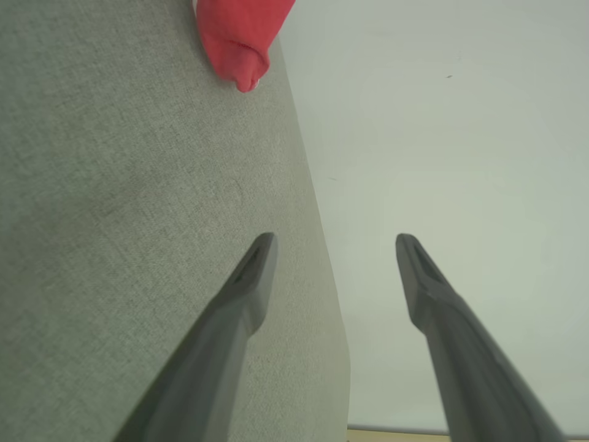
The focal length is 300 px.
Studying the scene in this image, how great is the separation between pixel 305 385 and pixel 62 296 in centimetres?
29.4

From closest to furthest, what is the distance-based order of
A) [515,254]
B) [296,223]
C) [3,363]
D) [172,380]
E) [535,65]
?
[172,380], [3,363], [296,223], [535,65], [515,254]

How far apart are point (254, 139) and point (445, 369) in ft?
0.747

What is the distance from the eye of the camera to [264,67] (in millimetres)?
202

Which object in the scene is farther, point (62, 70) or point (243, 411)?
point (243, 411)

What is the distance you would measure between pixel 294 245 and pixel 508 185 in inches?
20.99

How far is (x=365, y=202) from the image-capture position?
2.251 ft

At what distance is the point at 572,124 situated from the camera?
50.1 cm

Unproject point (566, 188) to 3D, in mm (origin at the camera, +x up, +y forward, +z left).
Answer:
(71, 560, -570)

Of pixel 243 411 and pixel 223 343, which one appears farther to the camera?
pixel 243 411

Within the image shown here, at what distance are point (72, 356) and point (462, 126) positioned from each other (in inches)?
25.35

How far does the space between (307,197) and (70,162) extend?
29.0cm

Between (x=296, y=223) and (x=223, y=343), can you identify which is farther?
(x=296, y=223)

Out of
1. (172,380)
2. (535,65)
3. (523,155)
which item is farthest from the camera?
(523,155)

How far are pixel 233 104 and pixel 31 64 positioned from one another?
0.131 meters

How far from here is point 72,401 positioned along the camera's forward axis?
0.122 meters

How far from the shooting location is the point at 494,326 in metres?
0.792

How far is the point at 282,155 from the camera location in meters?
0.316

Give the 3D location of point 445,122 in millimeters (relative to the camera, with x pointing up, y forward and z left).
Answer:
(192, 556, -293)

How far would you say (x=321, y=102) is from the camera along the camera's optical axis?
23.19 inches

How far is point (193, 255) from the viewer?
0.183 meters

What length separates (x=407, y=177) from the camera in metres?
0.631

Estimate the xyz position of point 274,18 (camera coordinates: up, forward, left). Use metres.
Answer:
(0.122, 0.184, 0.012)
